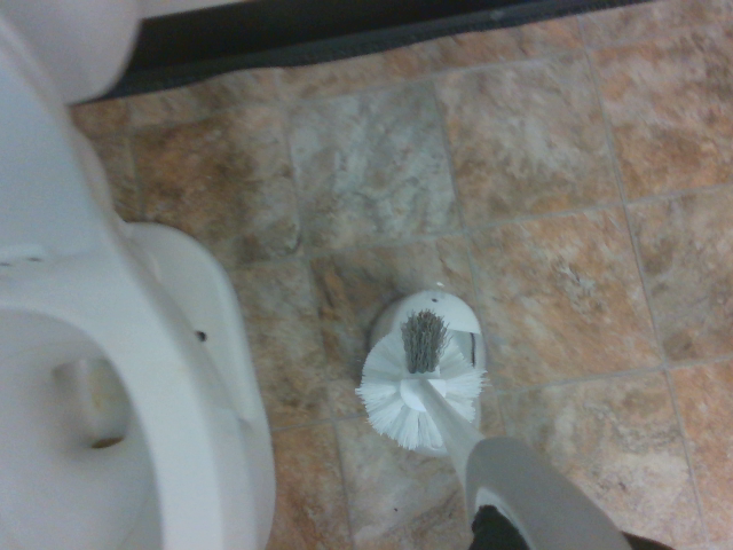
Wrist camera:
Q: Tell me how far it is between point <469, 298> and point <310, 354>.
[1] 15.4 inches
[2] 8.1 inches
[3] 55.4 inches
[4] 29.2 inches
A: 2
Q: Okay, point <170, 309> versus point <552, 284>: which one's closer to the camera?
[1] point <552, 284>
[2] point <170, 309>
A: 2
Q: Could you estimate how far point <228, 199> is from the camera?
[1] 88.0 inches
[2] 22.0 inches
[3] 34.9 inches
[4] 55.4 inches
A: 3
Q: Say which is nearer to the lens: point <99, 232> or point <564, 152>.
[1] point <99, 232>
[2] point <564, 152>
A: 1
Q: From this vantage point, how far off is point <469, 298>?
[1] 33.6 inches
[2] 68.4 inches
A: 1
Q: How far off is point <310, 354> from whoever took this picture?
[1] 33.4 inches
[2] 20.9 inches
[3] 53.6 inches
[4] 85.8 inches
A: 1
